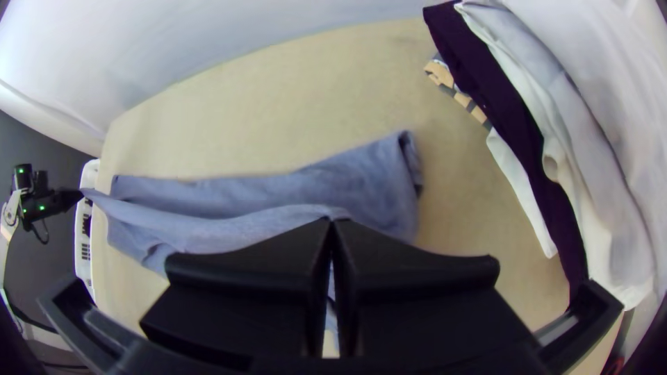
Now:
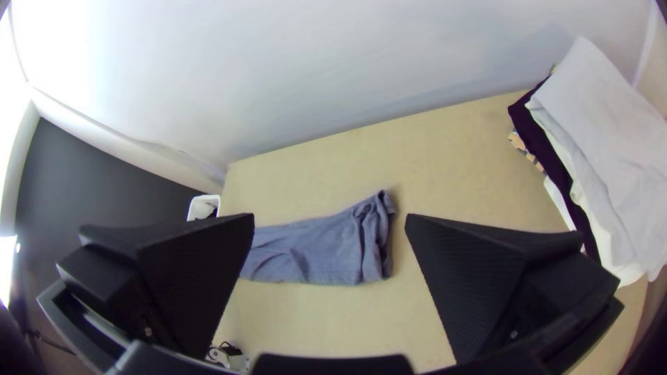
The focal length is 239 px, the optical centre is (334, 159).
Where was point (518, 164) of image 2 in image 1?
[441, 111]
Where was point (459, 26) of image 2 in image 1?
out of view
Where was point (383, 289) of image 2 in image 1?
hidden
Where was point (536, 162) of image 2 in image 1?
[471, 107]
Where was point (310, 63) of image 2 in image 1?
out of view
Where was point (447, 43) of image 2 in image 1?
out of view
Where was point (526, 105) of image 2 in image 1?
[457, 6]
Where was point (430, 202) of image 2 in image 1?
[286, 160]
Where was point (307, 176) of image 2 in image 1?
[157, 127]
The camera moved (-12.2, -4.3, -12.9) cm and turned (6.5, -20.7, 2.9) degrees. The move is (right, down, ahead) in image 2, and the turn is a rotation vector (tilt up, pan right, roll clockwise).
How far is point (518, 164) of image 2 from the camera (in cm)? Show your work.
In image 1: (441, 111)
Lens distortion: too large to triangulate
Depth by eye: about 29.9 cm
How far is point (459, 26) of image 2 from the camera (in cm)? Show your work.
In image 1: out of view, so can't triangulate
Depth by eye: about 33.5 cm
